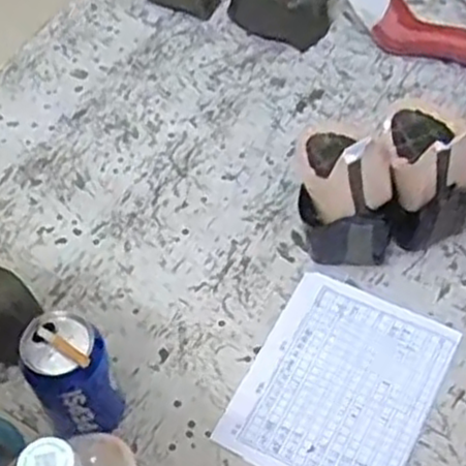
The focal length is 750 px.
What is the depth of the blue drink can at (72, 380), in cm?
58.7
